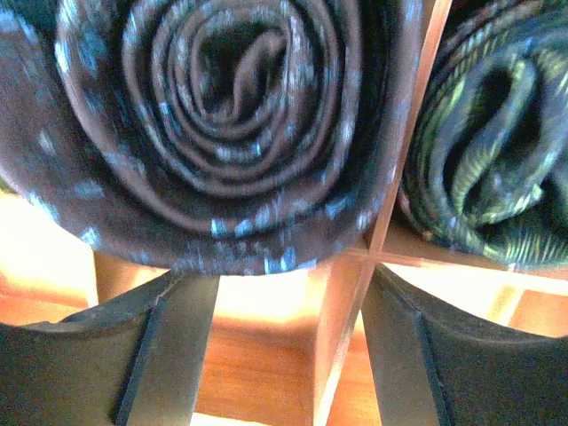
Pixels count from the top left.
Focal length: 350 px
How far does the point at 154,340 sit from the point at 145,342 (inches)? Straight line: 0.2in.
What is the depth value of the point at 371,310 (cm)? 12.1cm.
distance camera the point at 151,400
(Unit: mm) Depth: 79mm.
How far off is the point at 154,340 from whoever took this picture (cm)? Its depth is about 7.9cm.
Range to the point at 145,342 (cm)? The camera is 7.5cm from the point at 145,342.
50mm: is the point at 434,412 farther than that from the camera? yes
